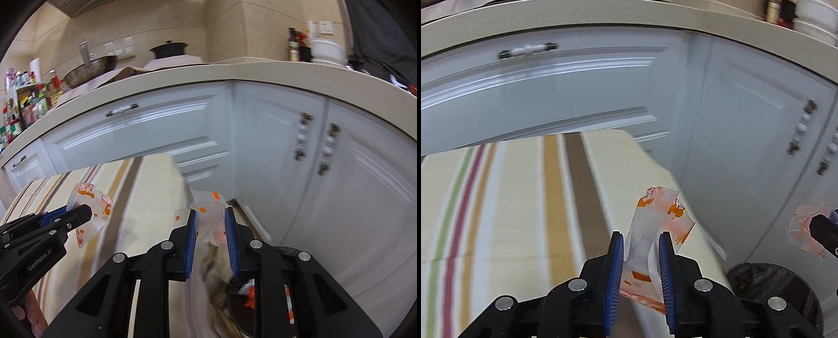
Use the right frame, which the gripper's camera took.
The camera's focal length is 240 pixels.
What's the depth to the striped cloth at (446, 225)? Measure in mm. ~206 millimeters
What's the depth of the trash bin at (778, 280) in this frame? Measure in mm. ~416 millimeters
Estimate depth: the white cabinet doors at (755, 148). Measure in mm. ~498 millimeters
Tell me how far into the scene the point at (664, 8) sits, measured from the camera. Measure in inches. ~18.0 inches
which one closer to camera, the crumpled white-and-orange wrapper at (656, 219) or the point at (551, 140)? the crumpled white-and-orange wrapper at (656, 219)
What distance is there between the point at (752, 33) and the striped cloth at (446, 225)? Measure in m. ~0.594 meters
